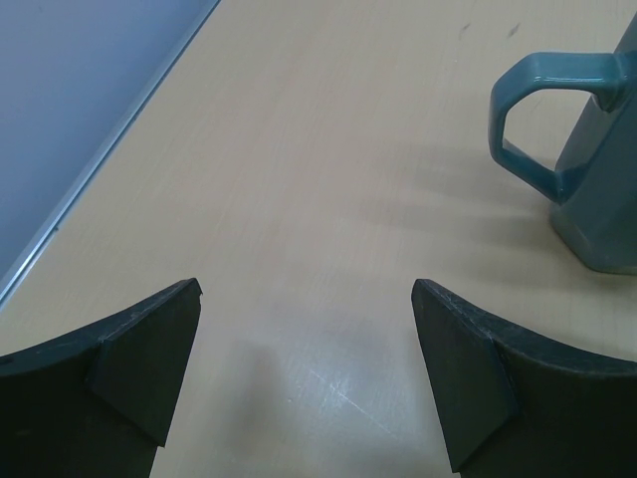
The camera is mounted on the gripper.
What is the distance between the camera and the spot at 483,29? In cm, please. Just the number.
28.6
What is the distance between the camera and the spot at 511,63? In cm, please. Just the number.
26.5
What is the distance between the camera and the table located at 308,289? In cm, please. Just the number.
20.9
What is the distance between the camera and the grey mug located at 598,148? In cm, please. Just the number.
13.4
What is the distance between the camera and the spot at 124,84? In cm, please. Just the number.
34.0
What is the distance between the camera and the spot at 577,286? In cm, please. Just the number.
18.7
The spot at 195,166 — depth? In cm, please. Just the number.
26.6
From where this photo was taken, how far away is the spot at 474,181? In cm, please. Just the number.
22.4
